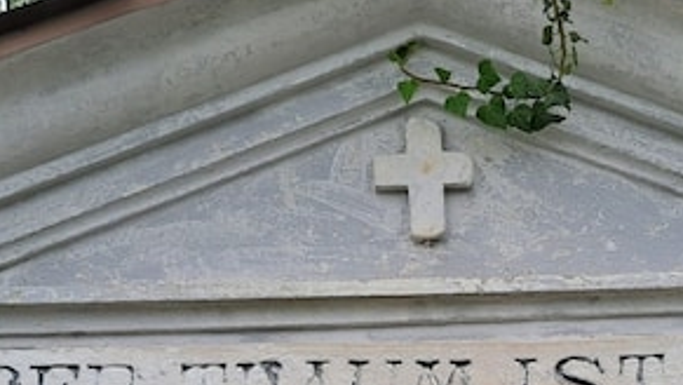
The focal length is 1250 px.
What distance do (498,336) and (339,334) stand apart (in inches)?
13.2

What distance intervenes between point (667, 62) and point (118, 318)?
1.27 m

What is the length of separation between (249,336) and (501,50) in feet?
2.72

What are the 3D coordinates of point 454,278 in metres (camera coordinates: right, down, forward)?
(0.23, 0.18, 2.58)

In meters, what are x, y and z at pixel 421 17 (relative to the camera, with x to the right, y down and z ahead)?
(0.18, -0.38, 2.77)

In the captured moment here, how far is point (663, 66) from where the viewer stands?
2.59 m

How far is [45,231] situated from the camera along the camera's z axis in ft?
8.84

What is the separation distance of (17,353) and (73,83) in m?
0.57

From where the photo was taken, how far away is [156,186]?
270 centimetres

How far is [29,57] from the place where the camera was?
259cm

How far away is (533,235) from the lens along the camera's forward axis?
8.61ft

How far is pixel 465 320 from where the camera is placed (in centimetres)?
259

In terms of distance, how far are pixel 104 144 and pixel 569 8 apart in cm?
102

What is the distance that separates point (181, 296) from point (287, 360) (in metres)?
0.25

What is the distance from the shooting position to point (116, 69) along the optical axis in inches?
104

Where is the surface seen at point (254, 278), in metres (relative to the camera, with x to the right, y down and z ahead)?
(-0.18, 0.18, 2.62)

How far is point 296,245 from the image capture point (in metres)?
2.66

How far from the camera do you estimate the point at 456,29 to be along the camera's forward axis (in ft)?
9.06
